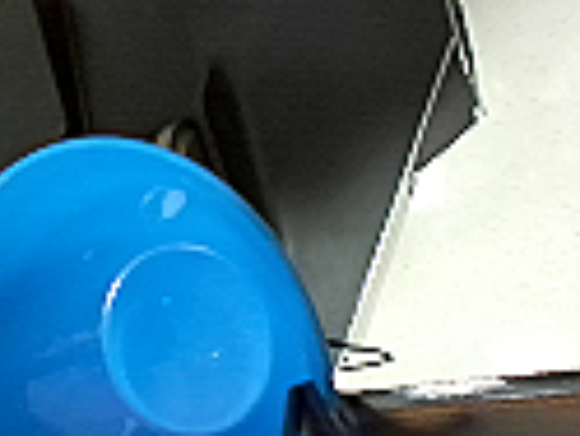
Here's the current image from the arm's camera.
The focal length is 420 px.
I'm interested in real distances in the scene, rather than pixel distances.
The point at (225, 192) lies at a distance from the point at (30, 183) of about eight centimetres.
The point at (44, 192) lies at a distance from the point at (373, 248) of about thirty centimetres.
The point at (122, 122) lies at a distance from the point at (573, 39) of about sixty centimetres.
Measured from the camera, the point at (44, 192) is fifteen centimetres away.
